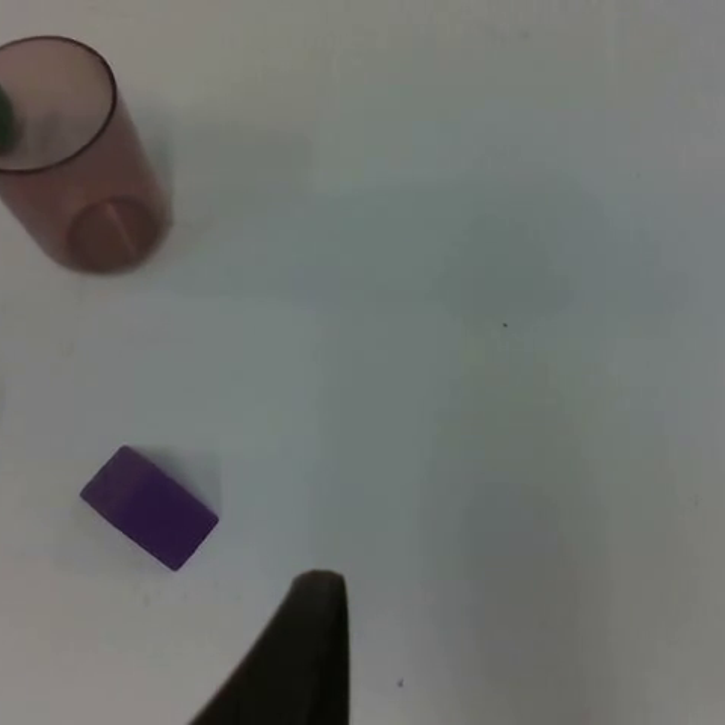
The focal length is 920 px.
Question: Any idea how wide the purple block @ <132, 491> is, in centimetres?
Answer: 2.8 centimetres

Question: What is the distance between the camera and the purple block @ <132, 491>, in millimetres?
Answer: 377 millimetres

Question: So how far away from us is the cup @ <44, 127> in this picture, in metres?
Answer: 0.423 metres

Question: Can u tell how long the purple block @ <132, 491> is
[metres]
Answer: 0.056 metres

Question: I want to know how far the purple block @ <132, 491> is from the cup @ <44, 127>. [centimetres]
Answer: 17.6 centimetres

